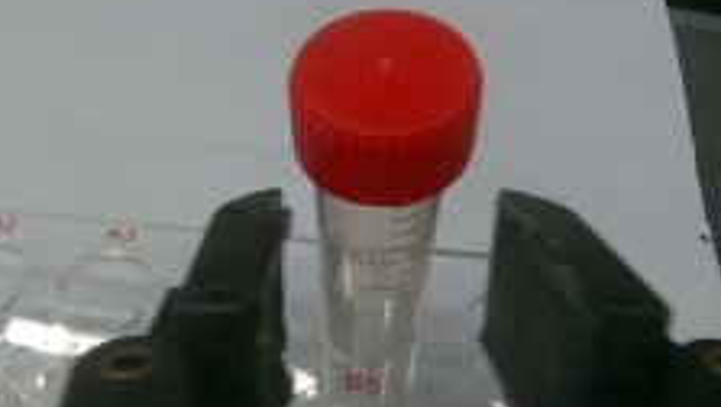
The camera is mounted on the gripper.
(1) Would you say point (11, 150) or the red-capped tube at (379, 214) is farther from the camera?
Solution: point (11, 150)
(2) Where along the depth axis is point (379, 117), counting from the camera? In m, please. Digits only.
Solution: 0.071
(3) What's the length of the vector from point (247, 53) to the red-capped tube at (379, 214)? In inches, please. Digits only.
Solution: 8.0
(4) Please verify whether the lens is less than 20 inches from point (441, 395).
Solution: Yes
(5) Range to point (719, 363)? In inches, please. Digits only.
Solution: 2.7
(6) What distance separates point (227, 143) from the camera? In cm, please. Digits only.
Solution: 24.1
